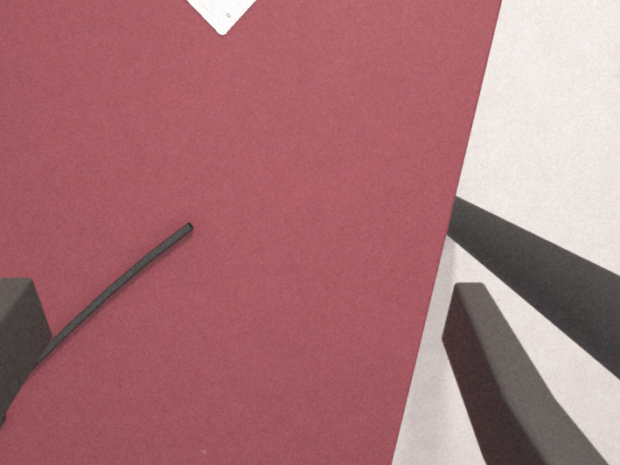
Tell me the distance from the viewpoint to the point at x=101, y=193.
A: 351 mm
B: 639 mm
A
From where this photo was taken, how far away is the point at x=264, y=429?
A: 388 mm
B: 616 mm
A
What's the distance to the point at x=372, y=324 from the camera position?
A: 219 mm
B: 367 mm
B
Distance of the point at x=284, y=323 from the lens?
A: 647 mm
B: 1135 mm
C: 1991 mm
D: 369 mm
D
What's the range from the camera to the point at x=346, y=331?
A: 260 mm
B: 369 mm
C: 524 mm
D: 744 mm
B
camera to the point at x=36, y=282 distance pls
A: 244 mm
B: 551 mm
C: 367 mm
C
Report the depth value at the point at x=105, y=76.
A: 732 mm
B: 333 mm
B
